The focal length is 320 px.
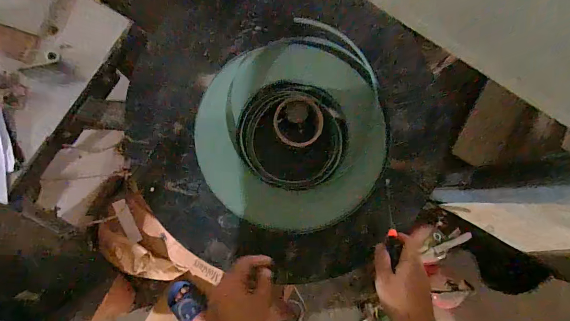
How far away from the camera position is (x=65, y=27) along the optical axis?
0.571m

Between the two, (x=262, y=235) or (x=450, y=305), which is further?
(x=450, y=305)

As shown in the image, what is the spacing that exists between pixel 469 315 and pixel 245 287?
86.9cm

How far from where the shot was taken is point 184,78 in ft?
1.914

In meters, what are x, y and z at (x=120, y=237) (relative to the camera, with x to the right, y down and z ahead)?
(-0.541, 0.255, 1.070)

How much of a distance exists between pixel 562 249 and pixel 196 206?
1042 millimetres

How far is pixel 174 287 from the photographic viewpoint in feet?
3.861

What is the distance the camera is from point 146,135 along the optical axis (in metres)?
0.576

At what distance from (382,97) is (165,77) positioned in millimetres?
395

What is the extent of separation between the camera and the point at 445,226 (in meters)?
1.095

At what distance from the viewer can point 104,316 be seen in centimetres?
134.5

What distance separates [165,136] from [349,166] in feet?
1.092

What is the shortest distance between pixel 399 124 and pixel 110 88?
20.75 inches

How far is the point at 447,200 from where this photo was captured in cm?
108.6

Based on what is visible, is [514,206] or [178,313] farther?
[178,313]

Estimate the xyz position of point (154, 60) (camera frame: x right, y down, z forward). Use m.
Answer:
(-0.232, -0.179, 0.580)

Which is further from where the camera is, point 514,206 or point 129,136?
point 514,206

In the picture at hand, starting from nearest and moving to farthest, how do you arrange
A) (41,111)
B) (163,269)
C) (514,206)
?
(41,111)
(514,206)
(163,269)

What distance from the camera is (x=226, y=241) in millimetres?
564

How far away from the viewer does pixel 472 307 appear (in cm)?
100.3

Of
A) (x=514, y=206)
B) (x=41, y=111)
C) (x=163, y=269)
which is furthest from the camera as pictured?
(x=163, y=269)

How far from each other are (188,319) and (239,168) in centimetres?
87.5

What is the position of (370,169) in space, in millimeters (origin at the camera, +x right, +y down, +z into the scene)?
(152, 16, 582)
